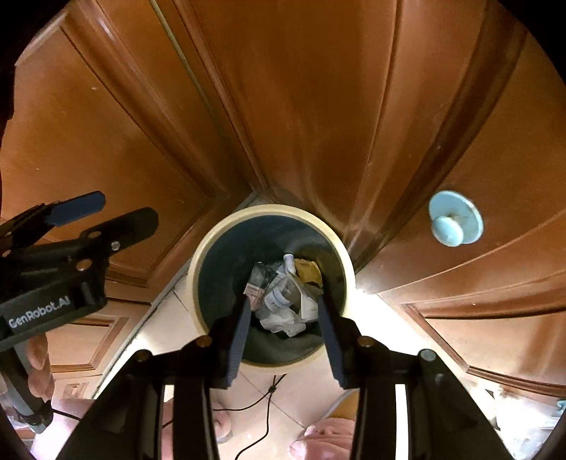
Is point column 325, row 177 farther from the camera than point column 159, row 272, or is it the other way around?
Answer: Point column 159, row 272.
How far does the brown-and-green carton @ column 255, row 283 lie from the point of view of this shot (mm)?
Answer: About 466 millimetres.
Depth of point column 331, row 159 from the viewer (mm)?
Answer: About 169 millimetres.
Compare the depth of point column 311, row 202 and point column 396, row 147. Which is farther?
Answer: Point column 311, row 202.
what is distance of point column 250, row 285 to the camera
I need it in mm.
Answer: About 464 millimetres.
